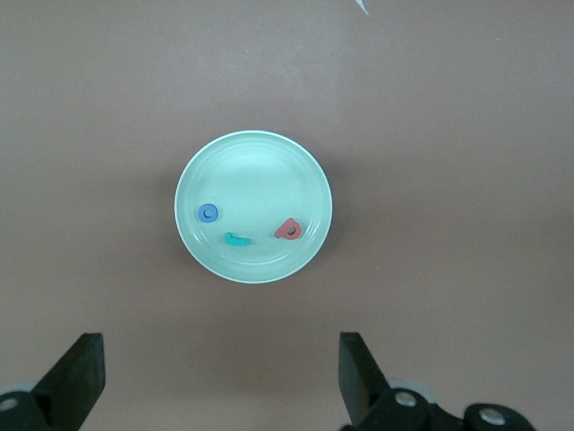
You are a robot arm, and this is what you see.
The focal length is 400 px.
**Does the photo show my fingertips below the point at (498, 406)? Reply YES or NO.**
NO

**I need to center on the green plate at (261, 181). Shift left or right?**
right

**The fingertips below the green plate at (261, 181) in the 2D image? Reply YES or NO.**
YES

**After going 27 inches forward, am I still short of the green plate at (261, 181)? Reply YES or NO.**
NO

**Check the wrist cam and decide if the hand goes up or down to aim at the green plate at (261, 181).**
up

